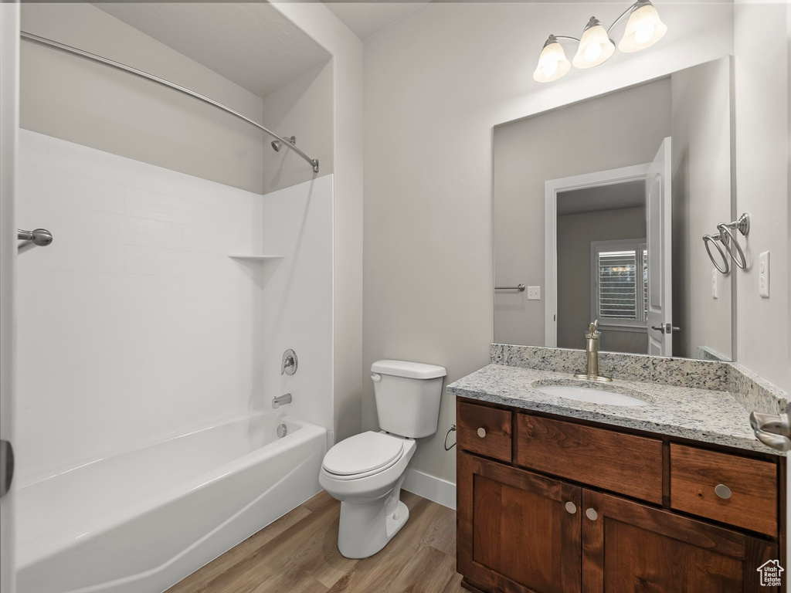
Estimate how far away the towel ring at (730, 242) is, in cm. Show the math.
Endpoints: (731, 224), (743, 270)
True size ~ 16.2 cm
Size in pixels = sqrt((743 - 731)**2 + (270 - 224)**2) = 48 px
Focal length ~ 360 px
Depth = focal length * true size / size in pixels = 360 * 16.2 / 48 = 121.5 cm
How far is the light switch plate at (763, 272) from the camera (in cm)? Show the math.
Endpoints: (764, 251), (764, 298)
True size ~ 13.2 cm
Size in pixels = 298 - 251 = 47 px
Depth = focal length * true size / size in pixels = 360 * 13.2 / 47 = 101.1 cm
